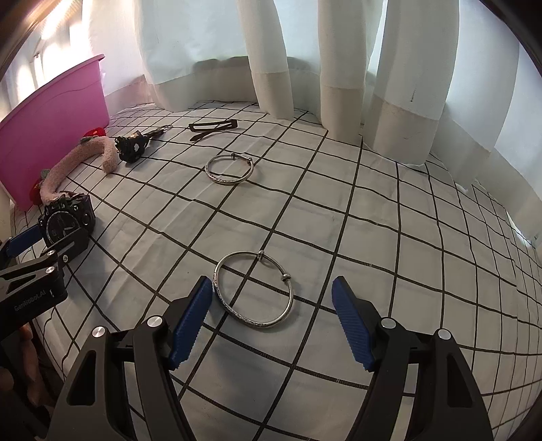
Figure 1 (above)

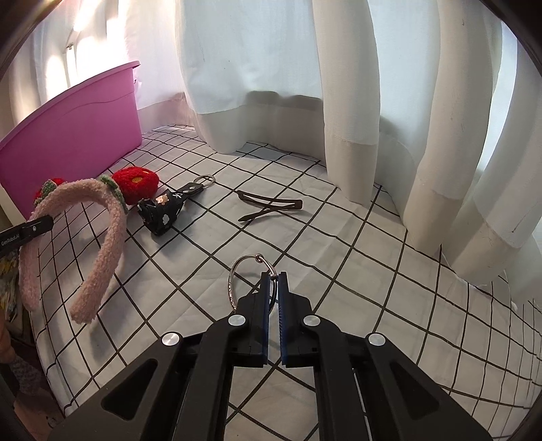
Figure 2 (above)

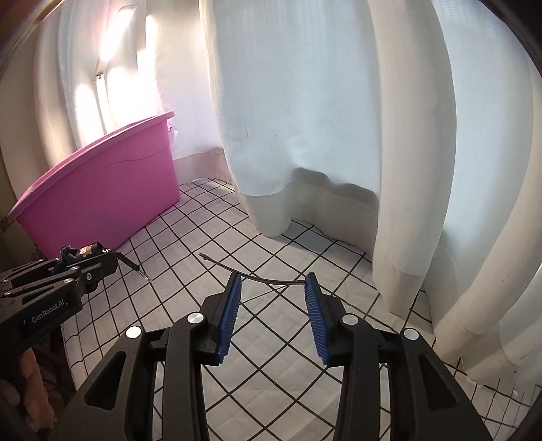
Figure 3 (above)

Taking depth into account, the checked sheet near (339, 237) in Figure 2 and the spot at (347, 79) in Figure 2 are 14 cm apart.
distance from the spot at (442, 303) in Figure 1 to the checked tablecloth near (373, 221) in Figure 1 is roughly 9 cm
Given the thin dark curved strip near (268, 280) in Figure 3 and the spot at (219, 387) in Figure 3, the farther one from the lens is the thin dark curved strip near (268, 280) in Figure 3.
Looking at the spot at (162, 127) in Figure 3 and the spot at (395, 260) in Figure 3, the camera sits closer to the spot at (395, 260) in Figure 3.
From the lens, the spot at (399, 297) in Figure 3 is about 18 cm away.
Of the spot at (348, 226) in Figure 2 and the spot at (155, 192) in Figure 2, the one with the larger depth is the spot at (155, 192) in Figure 2.
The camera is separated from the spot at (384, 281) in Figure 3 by 19 cm.
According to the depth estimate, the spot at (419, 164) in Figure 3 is 11 cm from the camera.
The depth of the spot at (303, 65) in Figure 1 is 24 cm.
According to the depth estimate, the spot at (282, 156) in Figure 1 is 20 cm from the camera.
